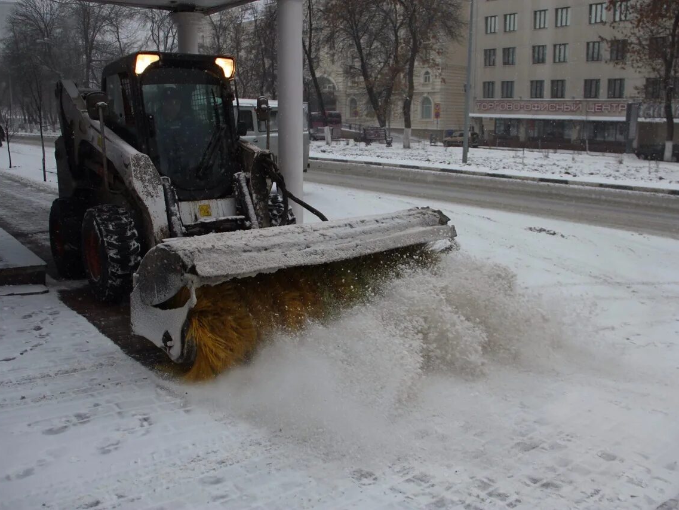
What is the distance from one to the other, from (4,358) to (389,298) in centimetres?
307

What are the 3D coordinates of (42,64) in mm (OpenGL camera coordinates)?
(-11757, 7536, -26431)

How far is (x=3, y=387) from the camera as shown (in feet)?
15.5

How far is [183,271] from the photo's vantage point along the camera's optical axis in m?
4.35

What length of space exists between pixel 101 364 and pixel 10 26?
39822 millimetres

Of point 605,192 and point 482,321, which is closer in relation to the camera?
point 482,321

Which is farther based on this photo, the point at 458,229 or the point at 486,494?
the point at 458,229

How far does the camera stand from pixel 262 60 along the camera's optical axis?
138 feet

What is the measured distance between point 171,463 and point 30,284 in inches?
180

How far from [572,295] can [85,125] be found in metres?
5.60

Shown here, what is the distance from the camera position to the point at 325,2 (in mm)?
39344

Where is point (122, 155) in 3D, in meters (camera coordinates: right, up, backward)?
(-2.01, 0.93, -6.18)

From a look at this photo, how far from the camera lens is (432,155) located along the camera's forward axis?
31.9 meters

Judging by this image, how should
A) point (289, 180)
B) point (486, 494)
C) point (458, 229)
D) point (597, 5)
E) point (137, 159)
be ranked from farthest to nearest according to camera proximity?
1. point (597, 5)
2. point (458, 229)
3. point (289, 180)
4. point (137, 159)
5. point (486, 494)

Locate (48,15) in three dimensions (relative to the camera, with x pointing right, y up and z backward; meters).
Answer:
(-15.60, 12.83, -35.79)

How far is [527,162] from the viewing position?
2822 centimetres

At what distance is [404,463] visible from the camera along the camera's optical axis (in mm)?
3736

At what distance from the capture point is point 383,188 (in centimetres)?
1712

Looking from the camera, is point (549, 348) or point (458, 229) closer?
point (549, 348)

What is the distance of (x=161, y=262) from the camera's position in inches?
178

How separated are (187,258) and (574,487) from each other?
269cm

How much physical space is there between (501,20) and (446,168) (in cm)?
3549

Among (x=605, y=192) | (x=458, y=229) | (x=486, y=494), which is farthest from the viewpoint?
(x=605, y=192)
